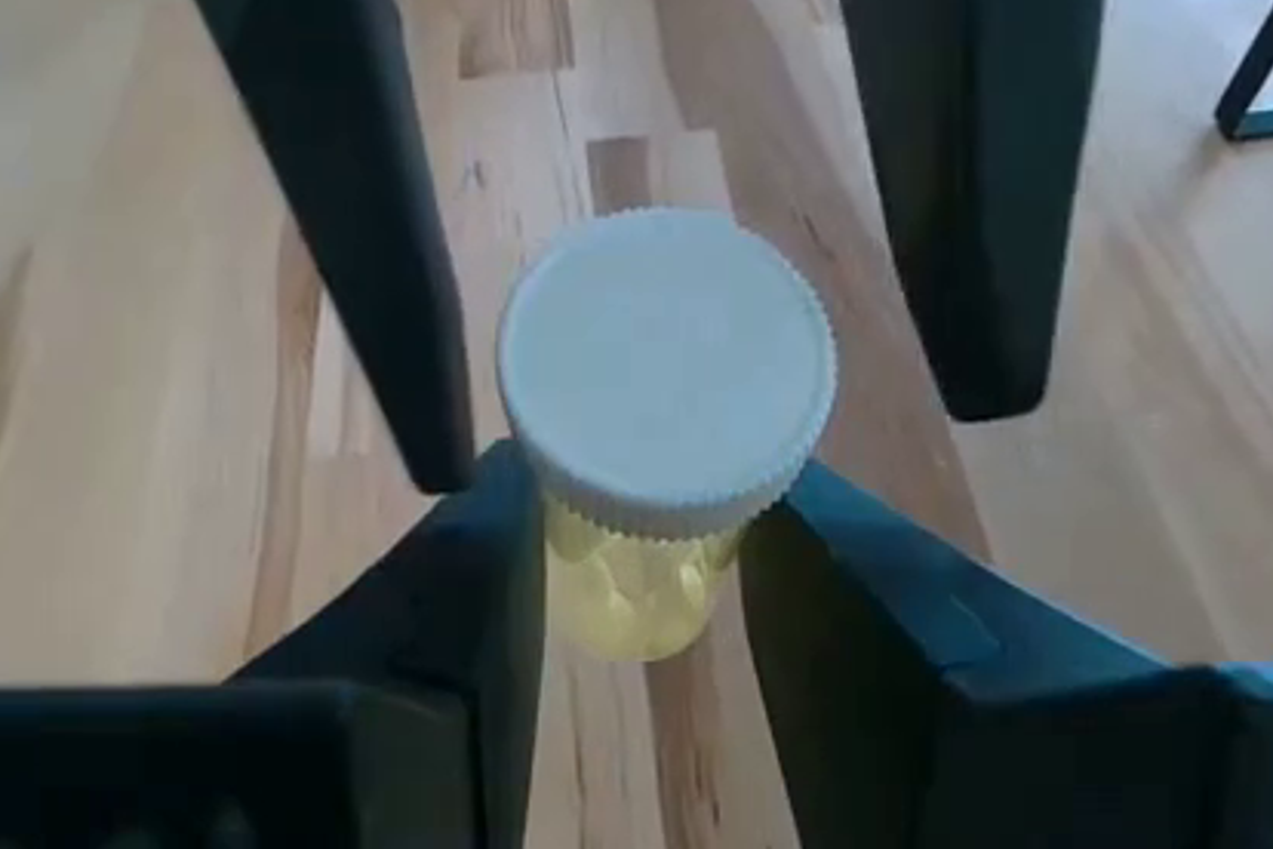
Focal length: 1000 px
the white cap at <665, 336> physical width:
24 millimetres
the white cap at <665, 336> z-depth:
74 millimetres
